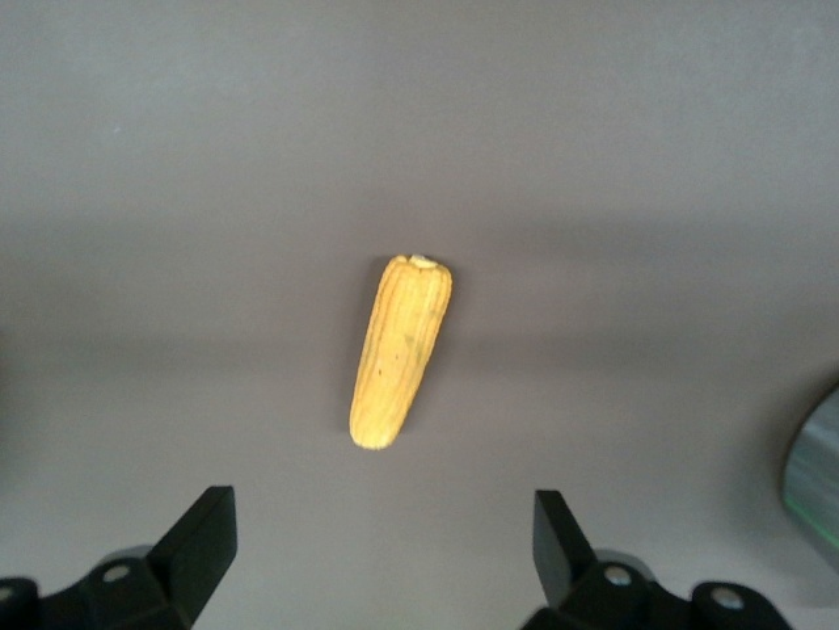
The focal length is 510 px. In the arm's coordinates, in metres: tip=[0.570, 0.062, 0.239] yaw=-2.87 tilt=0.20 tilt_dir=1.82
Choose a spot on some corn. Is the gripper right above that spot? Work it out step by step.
Corn: at (401, 352)
Spot straight below the gripper: (404, 315)
Gap right in the image ≈ -0.004 m
Gap up in the image ≈ -0.028 m
Image right, in the arm's axes = (cos(yaw), sin(yaw)) = (cos(-2.87), sin(-2.87)) = (-0.963, -0.268)
Image up, in the arm's axes = (-sin(yaw), cos(yaw)) = (0.268, -0.963)
Move = gap right × image right + gap up × image up = -0.004 × (-0.963, -0.268) + (-0.028) × (0.268, -0.963) = (-0.004, 0.028) m
Target = tip + move = (0.570, 0.062) + (-0.004, 0.028) = (0.566, 0.090) m
Length of the move = √((-0.004)² + 0.028²) = 0.028 m
Lined up (within 0.02 m)? 0.028 ≥ 0.02, so no
